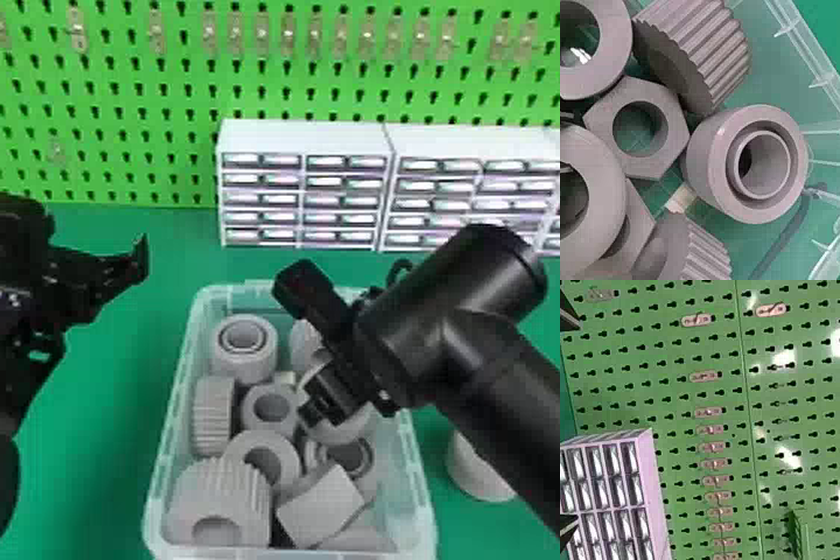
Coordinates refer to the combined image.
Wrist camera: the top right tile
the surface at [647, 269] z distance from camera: 22.2 cm
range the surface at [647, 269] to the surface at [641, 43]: 20.0 cm
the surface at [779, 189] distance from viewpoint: 22.7 cm
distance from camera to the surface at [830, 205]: 22.5 cm
